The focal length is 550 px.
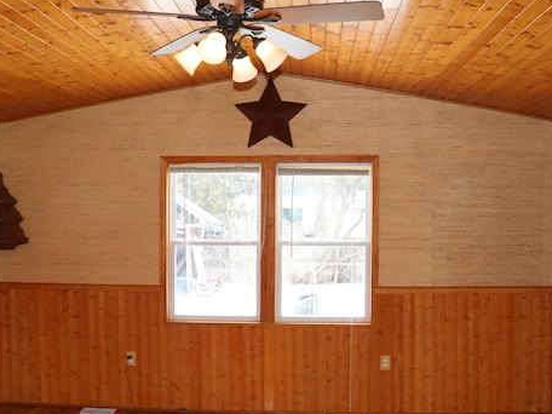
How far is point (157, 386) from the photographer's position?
4.86 metres

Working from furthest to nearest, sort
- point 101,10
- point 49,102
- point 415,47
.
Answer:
point 49,102, point 415,47, point 101,10

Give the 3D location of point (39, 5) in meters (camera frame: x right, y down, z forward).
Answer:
(-1.12, -0.95, 2.65)

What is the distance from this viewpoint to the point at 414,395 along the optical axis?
4749 millimetres

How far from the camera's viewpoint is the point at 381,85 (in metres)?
4.64

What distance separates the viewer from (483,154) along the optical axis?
4.76 meters

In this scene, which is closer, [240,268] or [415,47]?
[415,47]

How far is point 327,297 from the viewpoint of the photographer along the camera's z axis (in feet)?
16.0

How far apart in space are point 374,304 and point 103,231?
2.49 metres

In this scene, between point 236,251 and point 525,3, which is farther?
point 236,251

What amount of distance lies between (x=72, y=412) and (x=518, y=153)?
178 inches

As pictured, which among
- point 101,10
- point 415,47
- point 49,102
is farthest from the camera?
point 49,102

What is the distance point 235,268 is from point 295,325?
2.42 ft

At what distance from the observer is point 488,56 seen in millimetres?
3314

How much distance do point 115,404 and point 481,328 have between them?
3.31 metres

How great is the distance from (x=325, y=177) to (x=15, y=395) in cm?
345

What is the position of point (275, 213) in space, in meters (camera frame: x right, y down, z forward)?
(0.00, 0.06, 4.84)

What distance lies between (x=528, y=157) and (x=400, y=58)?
1774 millimetres

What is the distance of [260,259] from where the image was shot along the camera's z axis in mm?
4858

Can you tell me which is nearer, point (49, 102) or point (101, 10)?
point (101, 10)

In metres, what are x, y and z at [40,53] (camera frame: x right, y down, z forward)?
(-1.42, -0.92, 3.36)

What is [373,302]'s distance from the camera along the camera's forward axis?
4765mm

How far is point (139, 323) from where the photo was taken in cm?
488
